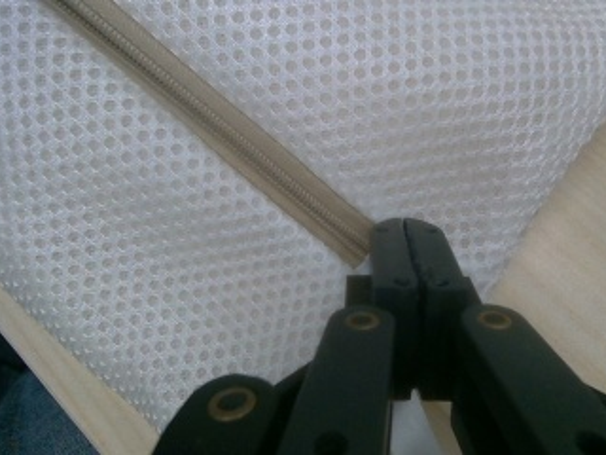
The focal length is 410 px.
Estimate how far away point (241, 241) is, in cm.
10.5
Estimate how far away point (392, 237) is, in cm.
8.6
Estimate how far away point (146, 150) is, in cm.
11.1
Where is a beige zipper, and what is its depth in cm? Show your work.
Position in the image: (220, 133)
Edge pixels: (199, 137), (228, 102)
Size in pixels = sqrt((228 - 199)^2 + (137 - 102)^2) = 45 px
Physical size: about 1.3 cm
Depth = focal length * physical size / size in pixels = 410 * 1.3 / 45 = 11.8 cm
